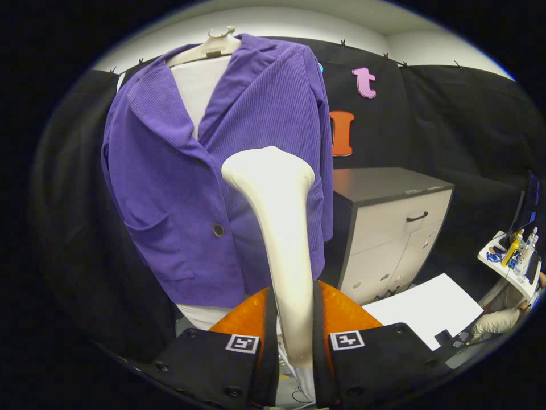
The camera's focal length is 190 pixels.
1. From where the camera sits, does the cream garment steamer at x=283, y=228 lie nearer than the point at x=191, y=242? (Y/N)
Y
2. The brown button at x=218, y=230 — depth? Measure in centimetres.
It's about 29.3 cm away.
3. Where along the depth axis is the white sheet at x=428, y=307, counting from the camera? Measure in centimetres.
About 42.9 cm.
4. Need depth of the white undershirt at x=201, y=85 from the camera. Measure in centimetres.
Estimated at 24.5 cm.
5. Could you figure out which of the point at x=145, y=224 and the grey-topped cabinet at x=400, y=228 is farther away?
The grey-topped cabinet at x=400, y=228 is further away.
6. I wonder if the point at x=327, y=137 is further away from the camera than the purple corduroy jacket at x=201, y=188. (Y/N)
Y
